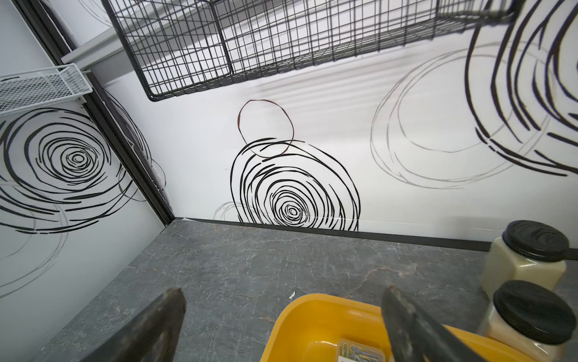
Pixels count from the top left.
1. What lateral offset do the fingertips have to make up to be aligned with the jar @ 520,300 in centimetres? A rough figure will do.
Right 19 centimetres
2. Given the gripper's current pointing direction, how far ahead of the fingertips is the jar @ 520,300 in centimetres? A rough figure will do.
~5 centimetres
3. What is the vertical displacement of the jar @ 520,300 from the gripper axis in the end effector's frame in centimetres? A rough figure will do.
Down 7 centimetres
